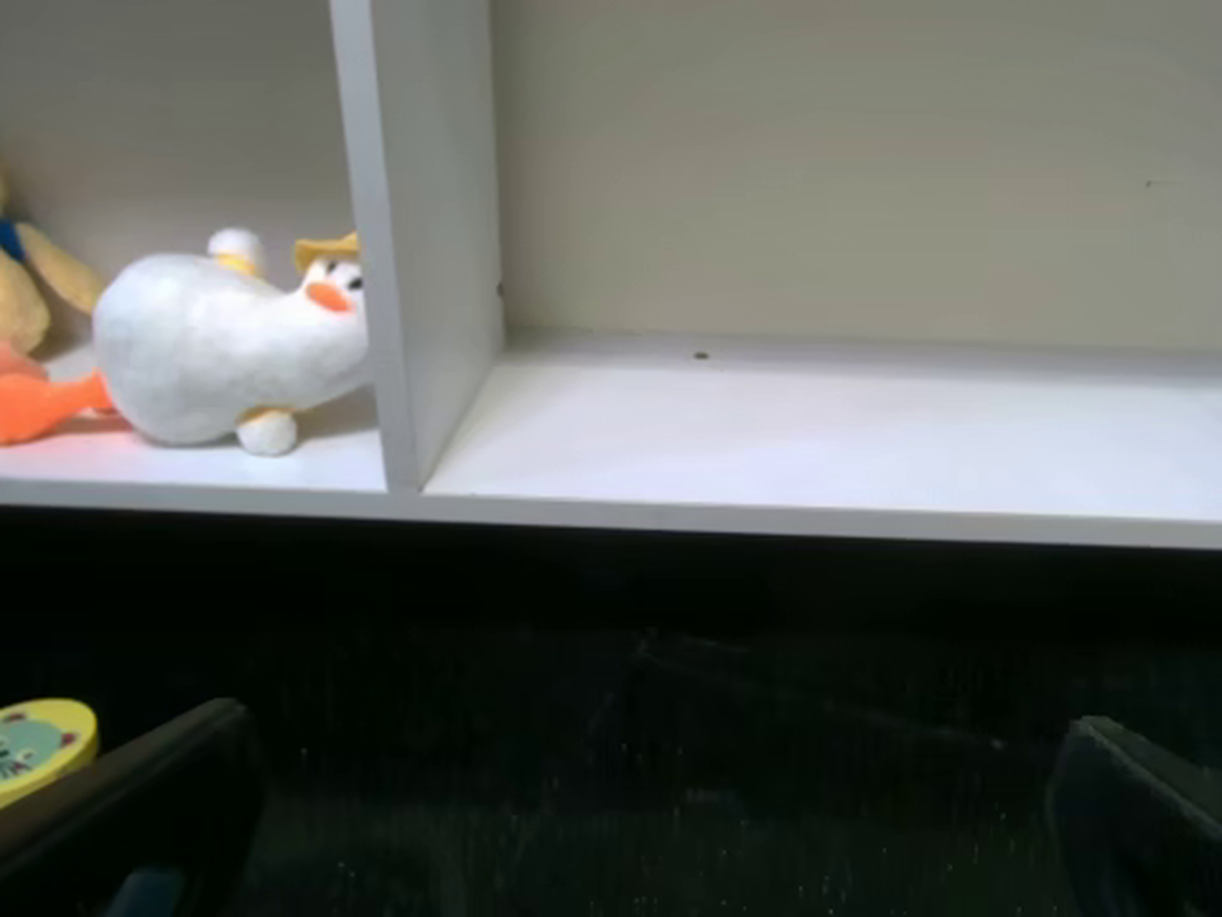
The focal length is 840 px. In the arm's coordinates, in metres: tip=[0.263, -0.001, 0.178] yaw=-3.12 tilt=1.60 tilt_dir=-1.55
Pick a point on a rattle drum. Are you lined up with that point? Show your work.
Rattle drum: at (3, 755)
Where the gripper would land if lowered straight down: below the image
Offset right in the image ≈ -0.232 m
Offset up in the image ≈ 0.136 m
Image right, in the arm's axes = (cos(yaw), sin(yaw)) = (cos(-3.12), sin(-3.12)) = (-1.000, -0.022)
Image up, in the arm's axes = (-sin(yaw), cos(yaw)) = (0.022, -1.000)
Move = offset right × image right + offset up × image up = -0.232 × (-1.000, -0.022) + 0.136 × (0.022, -1.000) = (0.235, -0.131) m
Goal = tip + move = (0.263, -0.001) + (0.235, -0.131) = (0.498, -0.132) m
Length of the move = √(0.235² + (-0.131)²) = 0.269 m
Lined up (within 0.02 m)? 0.269 ≥ 0.02, so no
